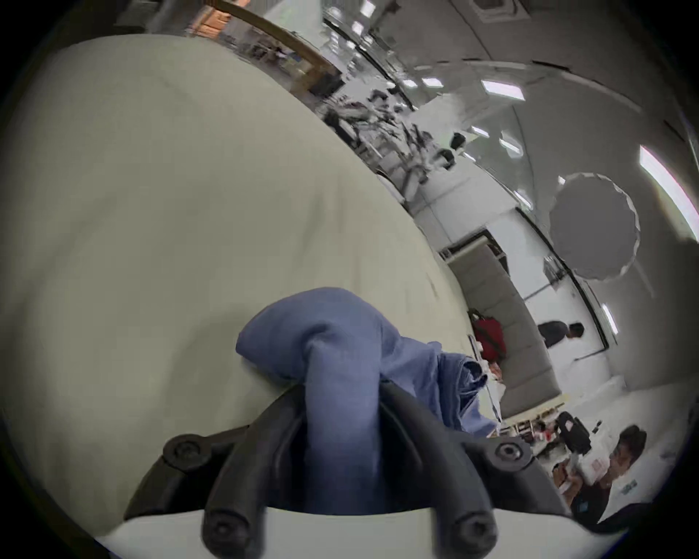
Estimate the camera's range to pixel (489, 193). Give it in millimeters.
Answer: ~2568 mm
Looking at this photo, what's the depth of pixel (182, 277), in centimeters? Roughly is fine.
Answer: ~9 cm
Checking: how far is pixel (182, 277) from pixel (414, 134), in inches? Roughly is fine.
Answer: ~105 in
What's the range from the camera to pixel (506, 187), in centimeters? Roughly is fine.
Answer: ~674 cm
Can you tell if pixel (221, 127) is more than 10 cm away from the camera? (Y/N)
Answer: Y
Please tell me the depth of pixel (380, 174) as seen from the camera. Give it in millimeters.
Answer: ~2448 mm
